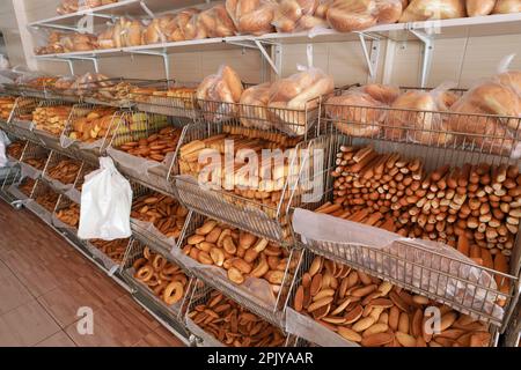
Operator: depth from camera for the loaf of bread at (298, 100)
Robot: Somewhere near 1.33 metres.
Operator: depth from camera for the white plastic bag at (105, 204)
Robot: Somewhere near 2.10 metres.
Operator: depth from camera for pixel (158, 165)
Robot: Somewhere near 1.85 metres.
Operator: depth from camera for the wire basket at (321, 331)
Robot: Somewhere near 1.30 metres.
